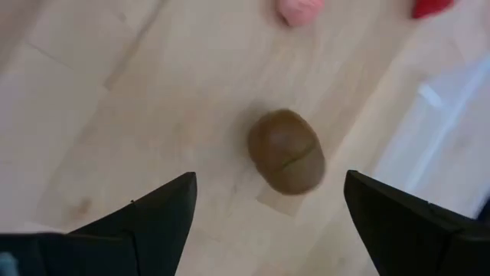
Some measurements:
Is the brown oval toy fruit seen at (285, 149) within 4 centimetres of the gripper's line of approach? Yes
